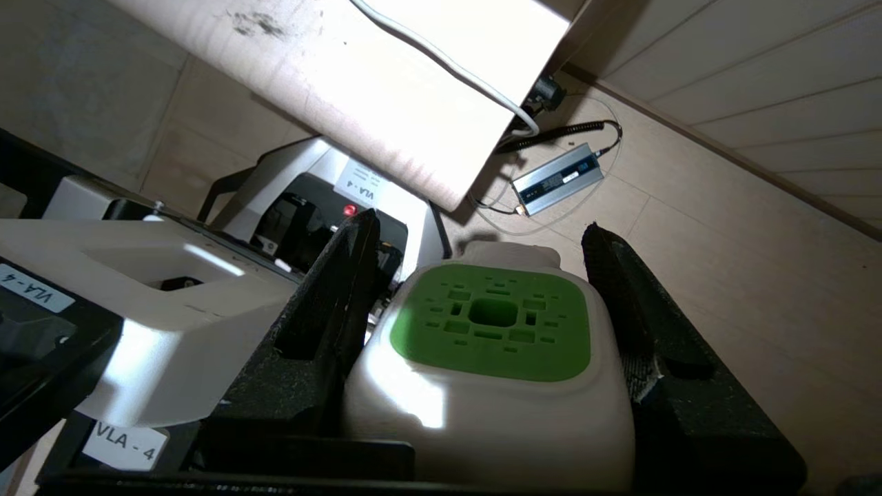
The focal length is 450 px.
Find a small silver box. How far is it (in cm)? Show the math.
Pixel: (557, 178)
Edge pixels: (519, 199), (596, 159)
Span in the image = sqrt((596 - 519)^2 + (199 - 159)^2) = 87 px
True span ≈ 21.3 cm
Depth = focal length * true span / span in the image = 450 * 21.3 / 87 = 110.2 cm
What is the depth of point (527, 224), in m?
1.16
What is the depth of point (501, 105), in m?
0.42
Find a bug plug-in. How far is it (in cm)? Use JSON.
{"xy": [492, 365], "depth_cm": 8.3}
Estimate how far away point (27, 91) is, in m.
1.13
